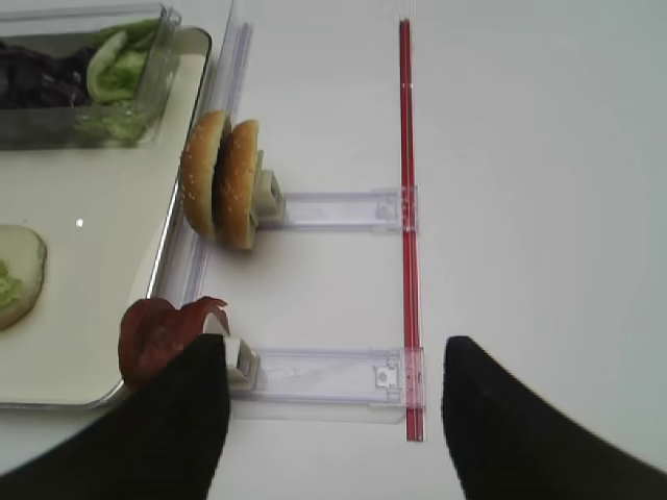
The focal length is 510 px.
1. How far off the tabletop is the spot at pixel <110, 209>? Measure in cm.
Approx. 0.0 centimetres.
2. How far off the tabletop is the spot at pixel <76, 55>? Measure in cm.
Approx. 1.5 centimetres.
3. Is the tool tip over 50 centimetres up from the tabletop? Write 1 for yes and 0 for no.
0.
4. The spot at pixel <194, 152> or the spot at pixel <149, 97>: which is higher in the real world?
The spot at pixel <194, 152>.
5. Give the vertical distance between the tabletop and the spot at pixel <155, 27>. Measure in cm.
Approx. 4.1 centimetres.
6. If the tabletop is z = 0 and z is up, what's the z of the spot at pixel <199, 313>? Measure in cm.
Approx. 5.9 centimetres.
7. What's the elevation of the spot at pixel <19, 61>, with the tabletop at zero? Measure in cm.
Approx. 3.8 centimetres.
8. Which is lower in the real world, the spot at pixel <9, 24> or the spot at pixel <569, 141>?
The spot at pixel <569, 141>.
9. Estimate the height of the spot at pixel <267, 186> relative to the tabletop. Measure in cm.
Approx. 4.2 centimetres.
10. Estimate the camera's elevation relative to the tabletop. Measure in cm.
Approx. 34.0 centimetres.
